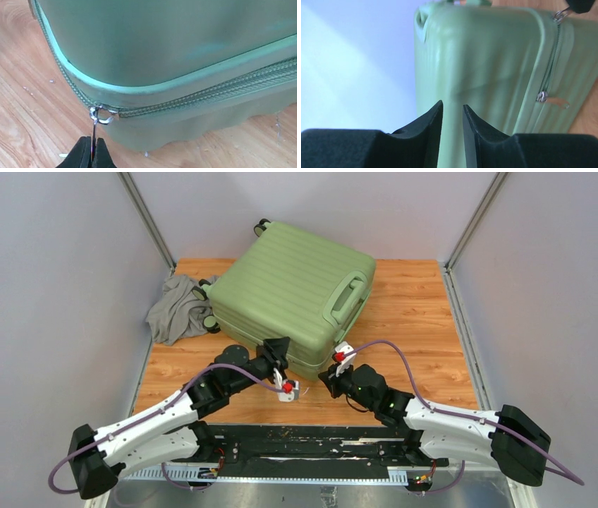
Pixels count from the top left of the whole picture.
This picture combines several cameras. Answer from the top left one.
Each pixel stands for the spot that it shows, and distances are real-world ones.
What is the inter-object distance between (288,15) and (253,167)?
15.1cm

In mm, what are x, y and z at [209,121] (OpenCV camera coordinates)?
(40, 26, 220)

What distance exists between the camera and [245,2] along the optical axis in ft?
0.375

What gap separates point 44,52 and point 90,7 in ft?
0.705

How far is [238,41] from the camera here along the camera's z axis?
0.133m

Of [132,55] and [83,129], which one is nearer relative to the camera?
[132,55]

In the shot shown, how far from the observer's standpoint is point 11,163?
25.1cm

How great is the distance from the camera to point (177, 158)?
25.2 cm

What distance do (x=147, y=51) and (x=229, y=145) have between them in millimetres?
164

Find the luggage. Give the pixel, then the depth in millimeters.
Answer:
(207,4), 108 millimeters

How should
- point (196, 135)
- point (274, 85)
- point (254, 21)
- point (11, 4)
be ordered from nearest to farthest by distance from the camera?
1. point (254, 21)
2. point (274, 85)
3. point (196, 135)
4. point (11, 4)

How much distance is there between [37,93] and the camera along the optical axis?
0.278m

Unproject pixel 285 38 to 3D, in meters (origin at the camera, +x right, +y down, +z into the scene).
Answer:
(0.057, -0.019, 0.142)

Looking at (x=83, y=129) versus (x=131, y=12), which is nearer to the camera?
(x=131, y=12)

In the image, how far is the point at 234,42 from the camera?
132 mm

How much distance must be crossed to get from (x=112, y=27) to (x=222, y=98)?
83mm

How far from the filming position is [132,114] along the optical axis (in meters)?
0.154

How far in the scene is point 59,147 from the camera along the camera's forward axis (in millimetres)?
256
